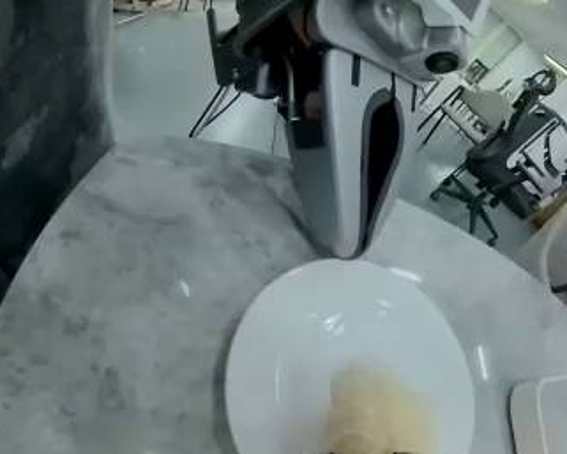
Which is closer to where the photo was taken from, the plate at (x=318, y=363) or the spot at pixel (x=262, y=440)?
It's the spot at pixel (x=262, y=440).

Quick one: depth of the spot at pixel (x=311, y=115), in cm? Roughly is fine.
I'd estimate 13 cm.

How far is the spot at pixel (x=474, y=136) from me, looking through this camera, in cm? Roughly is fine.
The camera is 171 cm from the spot at pixel (x=474, y=136).

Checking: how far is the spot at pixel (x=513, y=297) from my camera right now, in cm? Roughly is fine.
The depth is 22 cm.

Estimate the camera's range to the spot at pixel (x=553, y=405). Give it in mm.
It's 129 mm away.

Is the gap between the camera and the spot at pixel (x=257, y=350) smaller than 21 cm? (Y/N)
Y.

